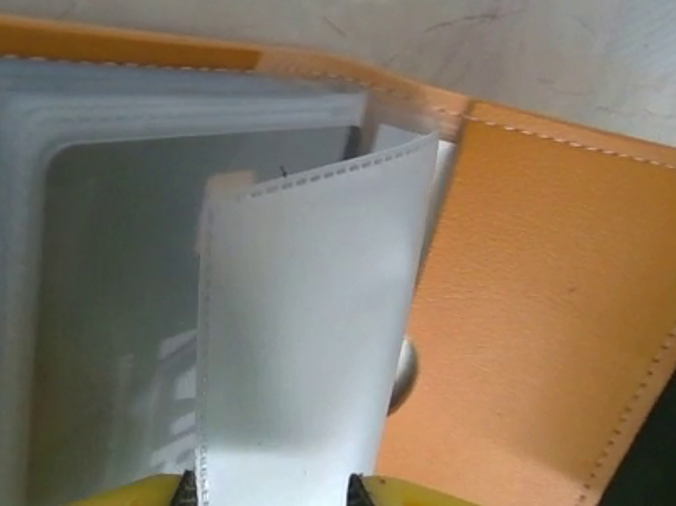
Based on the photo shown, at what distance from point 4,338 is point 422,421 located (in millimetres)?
91

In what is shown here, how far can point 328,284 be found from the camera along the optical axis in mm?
101

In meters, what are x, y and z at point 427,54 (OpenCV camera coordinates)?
(0.017, -0.039, 0.133)

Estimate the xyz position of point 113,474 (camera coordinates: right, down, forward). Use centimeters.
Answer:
(-3.7, 3.7, 10.6)

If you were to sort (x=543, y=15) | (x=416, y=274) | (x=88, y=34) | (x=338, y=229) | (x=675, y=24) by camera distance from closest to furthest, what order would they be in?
(x=88, y=34), (x=338, y=229), (x=416, y=274), (x=543, y=15), (x=675, y=24)

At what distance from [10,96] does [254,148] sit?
0.133 feet

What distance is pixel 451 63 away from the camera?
0.462 feet

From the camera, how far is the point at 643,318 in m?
0.127

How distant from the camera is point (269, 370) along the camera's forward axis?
0.099 meters

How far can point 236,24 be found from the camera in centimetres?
9.2

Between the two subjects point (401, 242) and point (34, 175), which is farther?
point (401, 242)

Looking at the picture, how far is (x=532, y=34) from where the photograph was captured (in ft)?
0.535

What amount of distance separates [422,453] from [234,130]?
8.6 centimetres

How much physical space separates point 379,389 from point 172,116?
6.5 cm

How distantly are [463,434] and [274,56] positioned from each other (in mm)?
89

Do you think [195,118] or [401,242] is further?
[401,242]

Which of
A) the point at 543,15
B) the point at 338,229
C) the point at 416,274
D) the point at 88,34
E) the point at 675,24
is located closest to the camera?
the point at 88,34

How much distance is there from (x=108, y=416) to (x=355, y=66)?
2.80 inches

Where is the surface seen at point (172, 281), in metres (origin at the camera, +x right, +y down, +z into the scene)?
(-0.025, 0.004, 0.099)

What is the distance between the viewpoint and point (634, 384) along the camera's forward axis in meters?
0.131

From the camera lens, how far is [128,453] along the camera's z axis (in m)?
0.106

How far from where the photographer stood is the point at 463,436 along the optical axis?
0.143 metres

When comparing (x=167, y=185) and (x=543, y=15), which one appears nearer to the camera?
(x=167, y=185)
